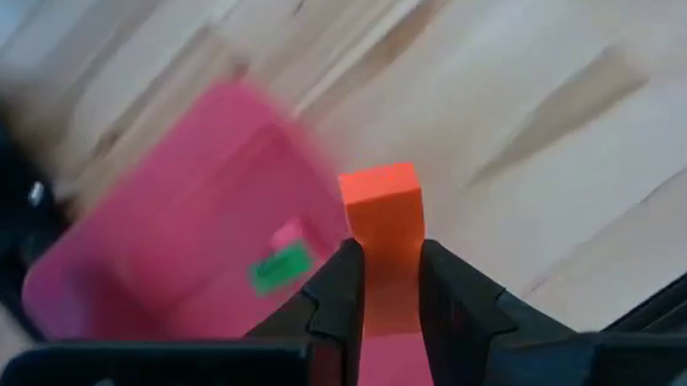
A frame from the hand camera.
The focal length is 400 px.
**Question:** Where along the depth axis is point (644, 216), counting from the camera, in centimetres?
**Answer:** 23.2 centimetres

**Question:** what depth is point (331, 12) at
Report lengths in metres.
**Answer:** 0.252 metres

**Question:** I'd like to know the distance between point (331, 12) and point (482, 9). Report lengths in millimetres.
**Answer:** 92 millimetres

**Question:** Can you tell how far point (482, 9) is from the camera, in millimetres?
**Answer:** 235 millimetres

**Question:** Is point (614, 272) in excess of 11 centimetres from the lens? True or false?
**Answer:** true

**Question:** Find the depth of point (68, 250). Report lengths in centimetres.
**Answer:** 23.8 centimetres

